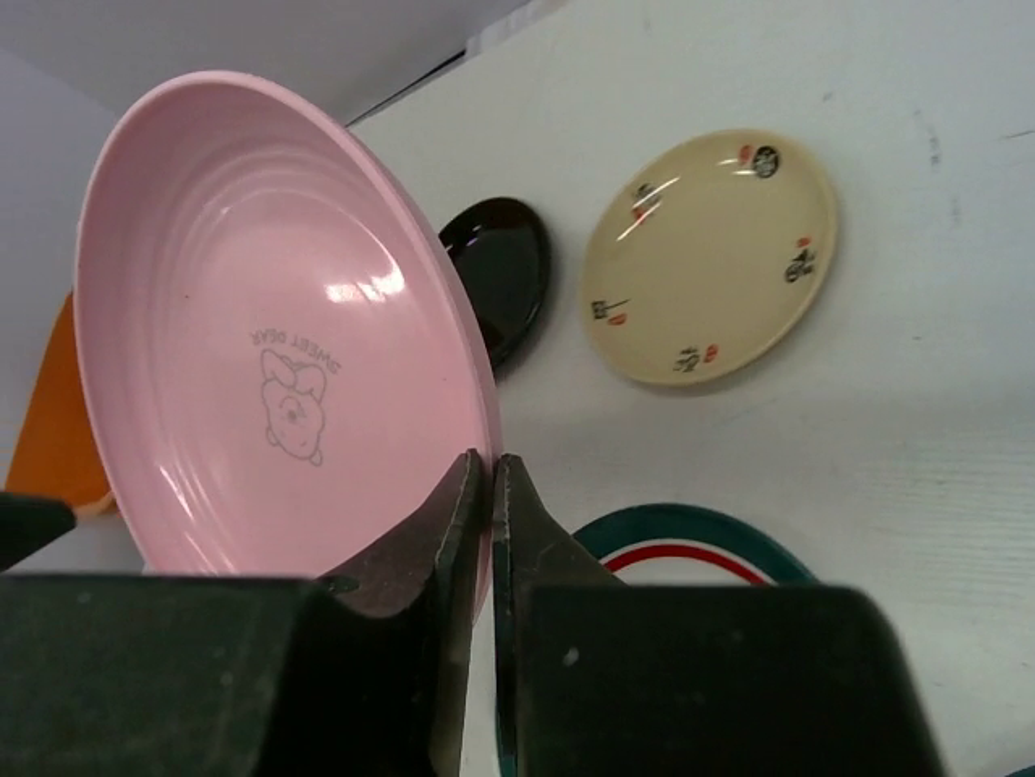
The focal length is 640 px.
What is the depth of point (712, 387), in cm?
33.6
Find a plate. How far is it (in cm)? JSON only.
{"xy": [709, 254], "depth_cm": 35.6}
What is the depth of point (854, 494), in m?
0.275
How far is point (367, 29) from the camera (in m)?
0.634
